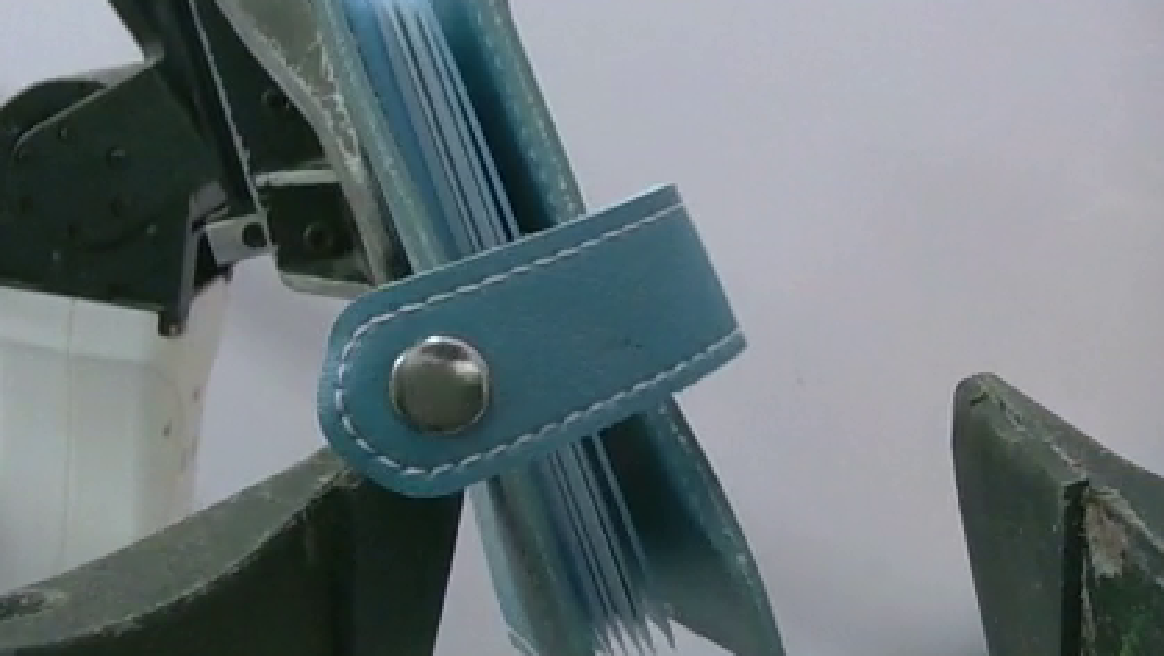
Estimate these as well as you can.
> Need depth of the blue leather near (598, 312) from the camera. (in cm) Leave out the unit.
11.2
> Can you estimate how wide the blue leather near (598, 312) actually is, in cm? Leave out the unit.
2.0
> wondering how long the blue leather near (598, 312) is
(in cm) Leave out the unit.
4.2
